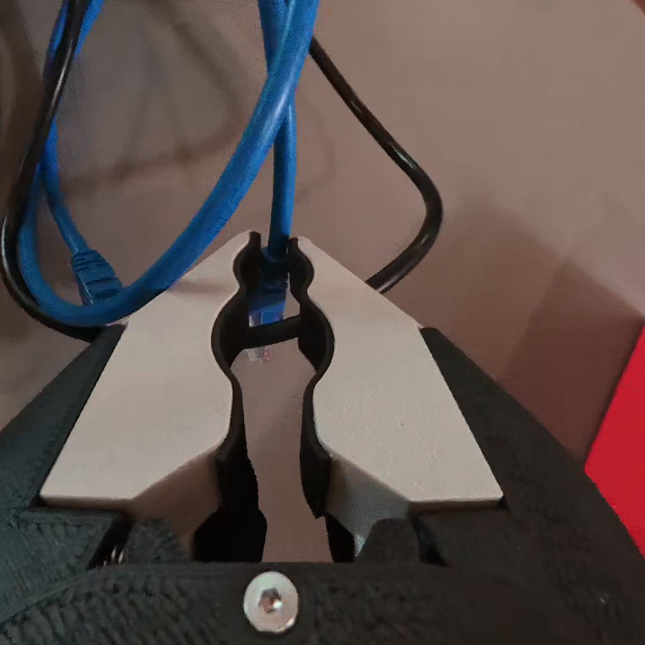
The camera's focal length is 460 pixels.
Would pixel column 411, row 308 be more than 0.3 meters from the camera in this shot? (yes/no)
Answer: No.
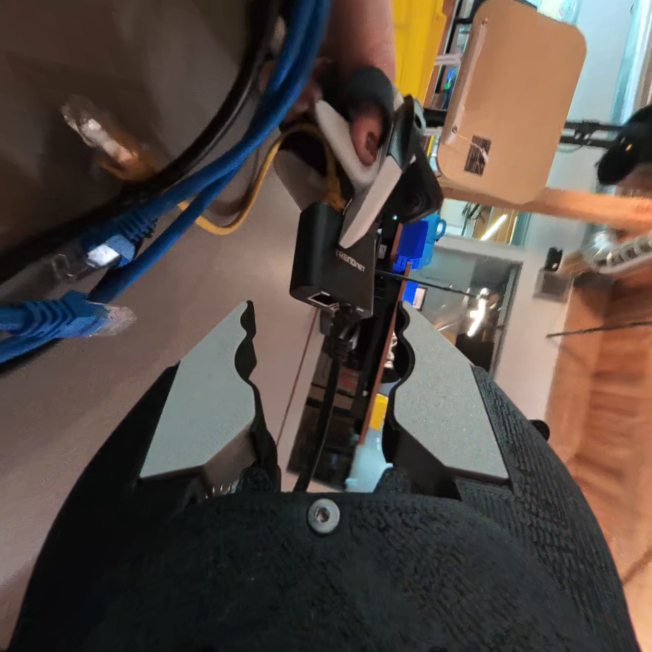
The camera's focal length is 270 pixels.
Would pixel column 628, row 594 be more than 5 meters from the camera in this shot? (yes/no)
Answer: No.
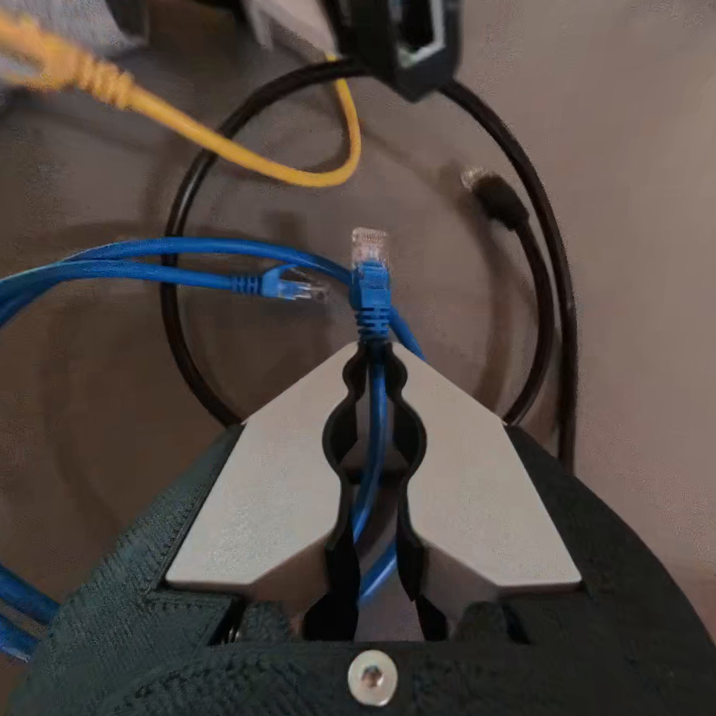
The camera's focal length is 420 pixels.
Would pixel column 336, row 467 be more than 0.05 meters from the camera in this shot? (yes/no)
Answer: Yes.
